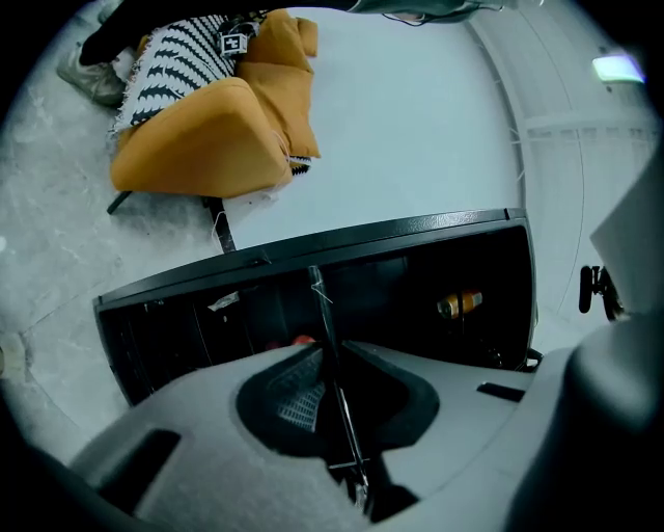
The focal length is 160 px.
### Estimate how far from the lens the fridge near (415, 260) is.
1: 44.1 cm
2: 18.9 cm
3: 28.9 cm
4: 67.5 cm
1

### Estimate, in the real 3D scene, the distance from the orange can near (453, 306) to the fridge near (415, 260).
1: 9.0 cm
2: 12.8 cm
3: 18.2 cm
3

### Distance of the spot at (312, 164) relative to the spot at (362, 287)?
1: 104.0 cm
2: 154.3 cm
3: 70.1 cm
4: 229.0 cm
3

